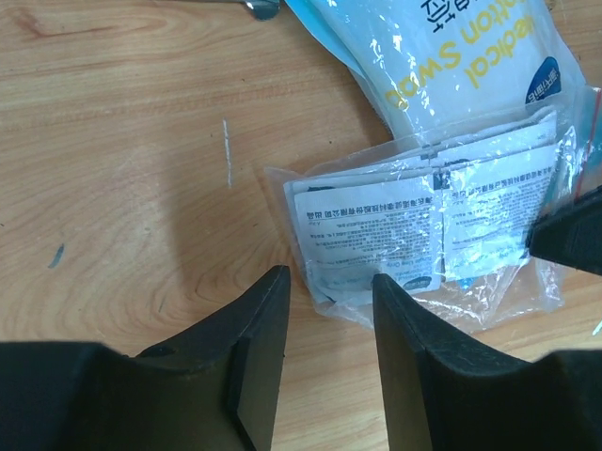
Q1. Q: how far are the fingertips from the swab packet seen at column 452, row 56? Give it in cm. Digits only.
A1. 8.7

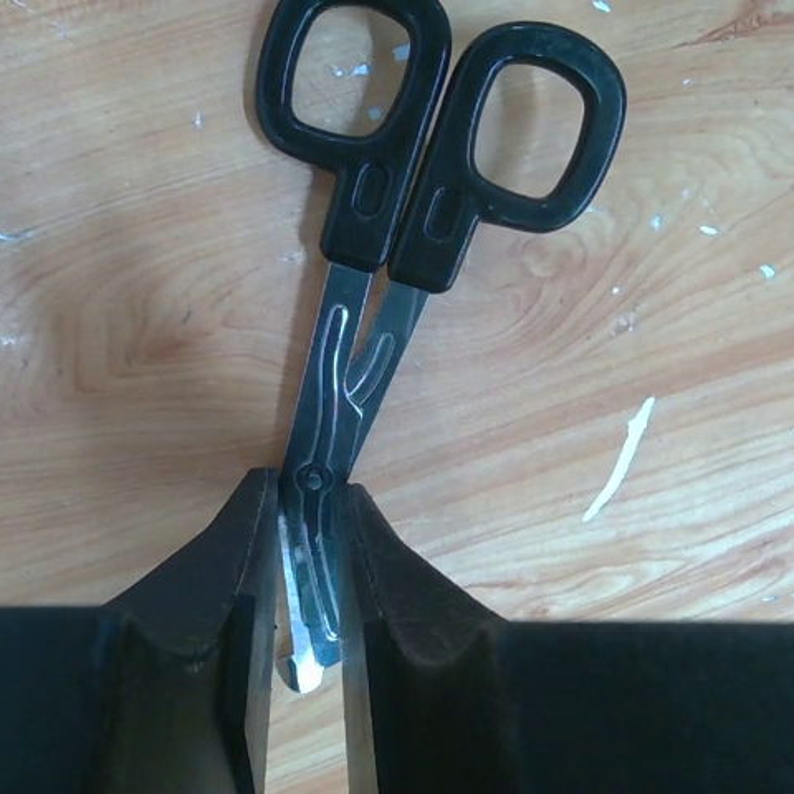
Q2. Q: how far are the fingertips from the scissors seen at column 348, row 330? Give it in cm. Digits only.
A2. 3.6

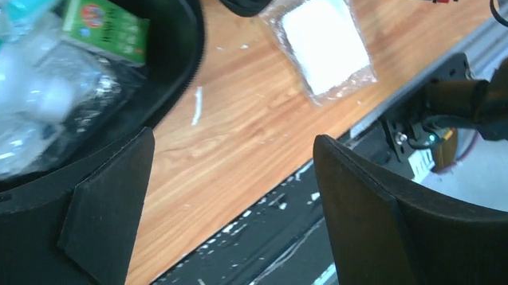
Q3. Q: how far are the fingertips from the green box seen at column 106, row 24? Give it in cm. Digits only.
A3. 13.0

